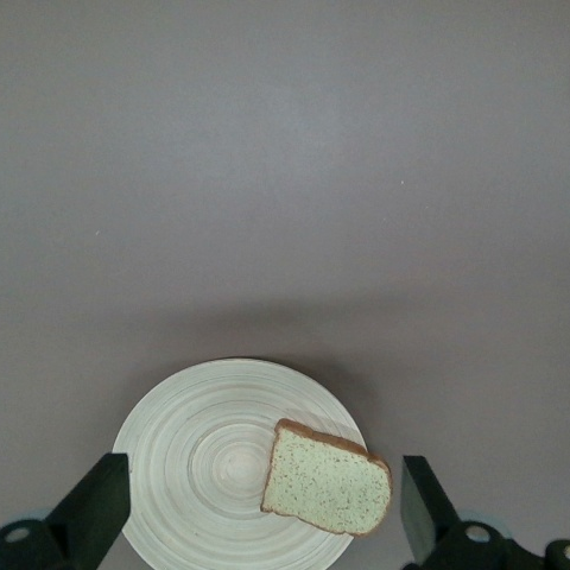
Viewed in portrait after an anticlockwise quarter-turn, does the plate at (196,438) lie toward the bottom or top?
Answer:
bottom
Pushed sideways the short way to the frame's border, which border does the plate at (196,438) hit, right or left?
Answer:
left
